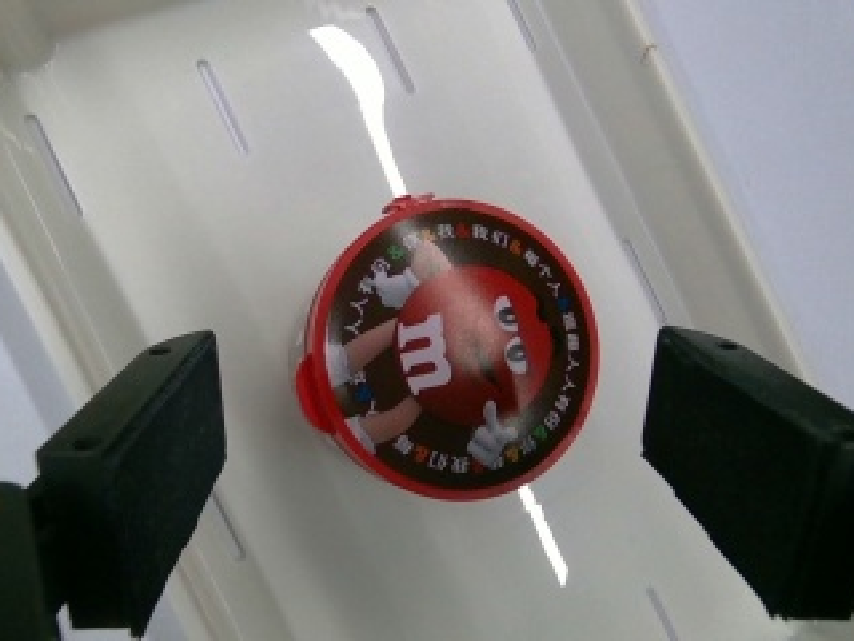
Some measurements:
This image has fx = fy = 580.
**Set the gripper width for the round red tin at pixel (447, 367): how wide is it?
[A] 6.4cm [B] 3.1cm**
A

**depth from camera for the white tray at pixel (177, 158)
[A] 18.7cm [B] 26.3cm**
A

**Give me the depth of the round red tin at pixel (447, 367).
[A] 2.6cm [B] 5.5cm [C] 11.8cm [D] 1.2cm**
C

